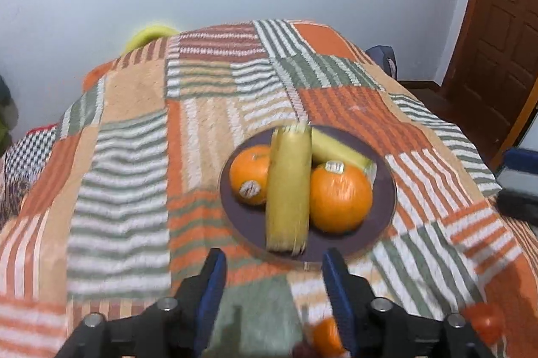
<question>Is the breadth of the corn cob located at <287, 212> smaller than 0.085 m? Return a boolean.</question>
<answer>True</answer>
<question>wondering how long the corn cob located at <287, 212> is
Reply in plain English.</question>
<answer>The actual length of the corn cob located at <287, 212> is close to 0.108 m.</answer>
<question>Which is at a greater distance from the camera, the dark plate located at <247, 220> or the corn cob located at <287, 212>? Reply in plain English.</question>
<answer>In terms of distance to the camera, between the dark plate located at <247, 220> and the corn cob located at <287, 212> the larger belongs to the dark plate.</answer>
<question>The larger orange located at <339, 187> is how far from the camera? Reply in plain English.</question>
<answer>The z-distance from the camera to the larger orange located at <339, 187> is 0.227 m.</answer>
